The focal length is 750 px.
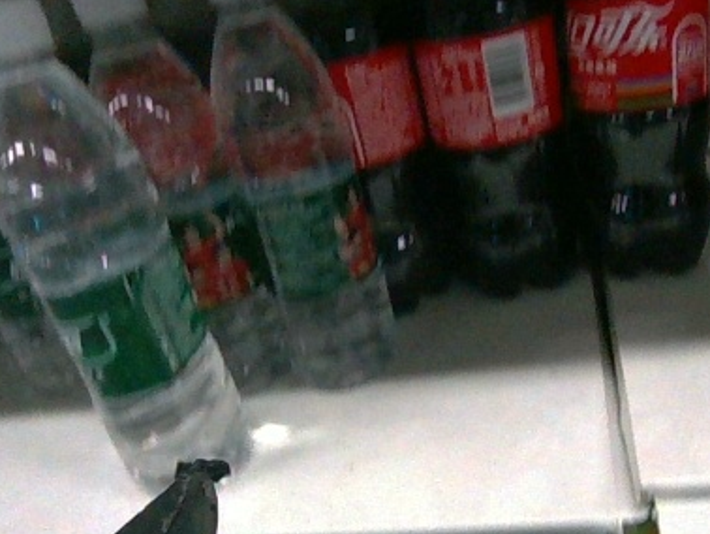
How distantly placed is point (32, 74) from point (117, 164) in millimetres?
45

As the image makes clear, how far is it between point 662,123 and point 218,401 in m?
0.271

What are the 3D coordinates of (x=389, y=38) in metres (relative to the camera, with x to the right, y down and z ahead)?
(0.020, -0.124, 0.416)

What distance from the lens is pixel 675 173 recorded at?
15.95 inches

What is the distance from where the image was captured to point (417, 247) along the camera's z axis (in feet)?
1.520

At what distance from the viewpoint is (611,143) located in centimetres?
40.3

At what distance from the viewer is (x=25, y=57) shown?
0.312 meters

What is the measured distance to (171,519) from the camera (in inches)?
3.43

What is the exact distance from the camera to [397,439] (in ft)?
1.227

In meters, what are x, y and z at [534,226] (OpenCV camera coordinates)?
(0.108, -0.024, 0.443)

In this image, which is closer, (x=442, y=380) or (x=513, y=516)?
(x=513, y=516)

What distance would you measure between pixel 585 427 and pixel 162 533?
0.977 ft

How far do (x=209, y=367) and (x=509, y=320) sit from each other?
18.0 cm

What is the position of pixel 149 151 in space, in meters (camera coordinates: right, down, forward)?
(-0.098, -0.055, 0.381)

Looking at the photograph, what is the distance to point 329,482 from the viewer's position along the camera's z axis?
1.178 feet

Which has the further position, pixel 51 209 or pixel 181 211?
pixel 181 211

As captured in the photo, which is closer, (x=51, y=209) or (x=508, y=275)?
(x=51, y=209)

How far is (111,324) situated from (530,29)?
25.3 centimetres

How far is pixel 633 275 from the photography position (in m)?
0.437

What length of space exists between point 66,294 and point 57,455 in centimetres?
15.8

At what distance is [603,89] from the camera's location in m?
0.389
